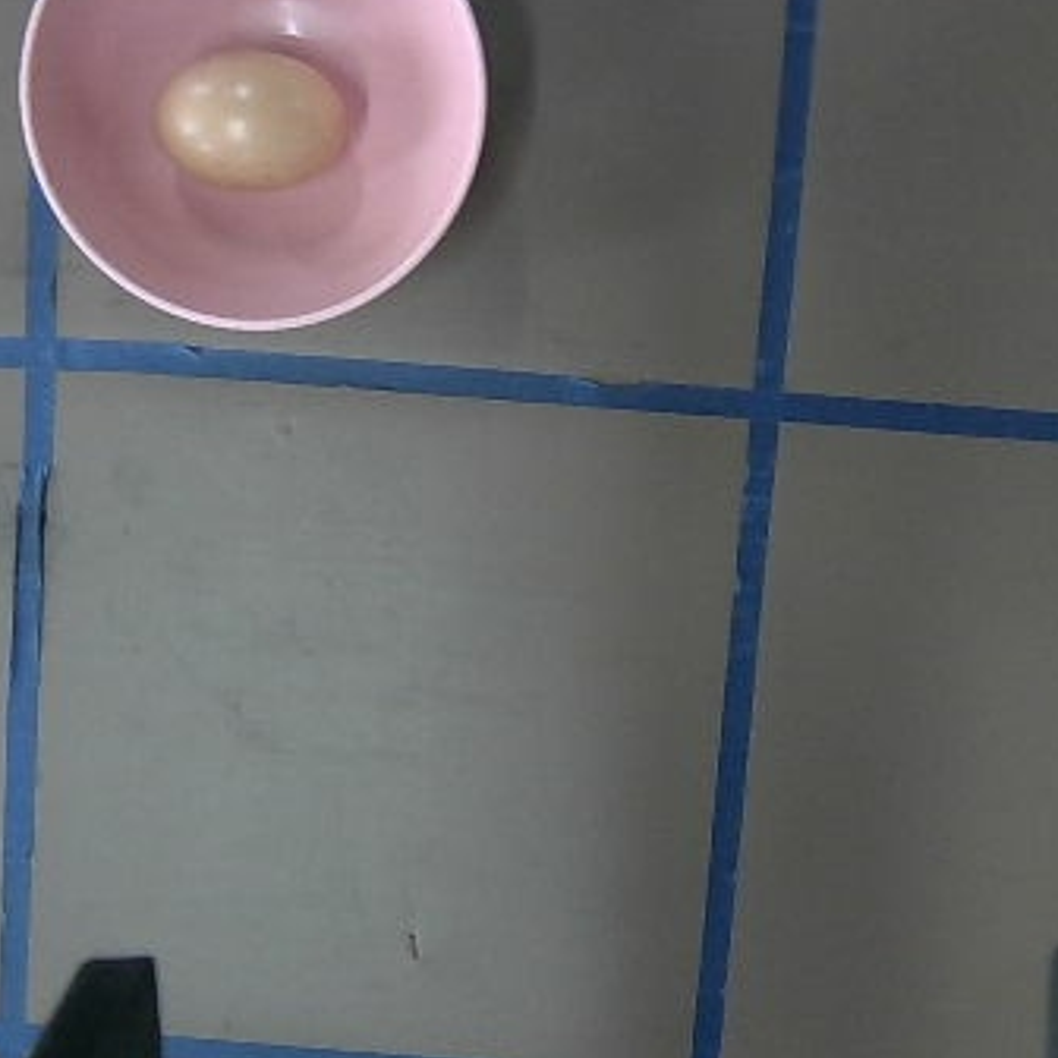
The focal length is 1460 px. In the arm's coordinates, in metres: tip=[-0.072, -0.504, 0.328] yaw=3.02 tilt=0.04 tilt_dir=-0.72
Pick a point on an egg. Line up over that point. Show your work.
Egg: pixel (253, 118)
Where the gripper would land: (550, 554)
Offset right in the image: about -0.090 m
Offset up in the image: about 0.139 m
Image right, in the arm's axes = (cos(yaw), sin(yaw)) = (cos(3.02), sin(3.02)) = (-0.993, 0.121)
Image up, in the arm's axes = (-sin(yaw), cos(yaw)) = (-0.121, -0.993)
Move = offset right * image right + offset up * image up = -0.090 * (-0.993, 0.121) + 0.139 * (-0.121, -0.993) = (0.073, -0.149) m
Target = tip + move = (-0.072, -0.504) + (0.073, -0.149) = (0.001, -0.653) m
Distance to move = sqrt(0.073^2 + (-0.149)^2) = 0.166 m
Lined up before moving (within 0.02 m)? 0.166 >= 0.02, so no
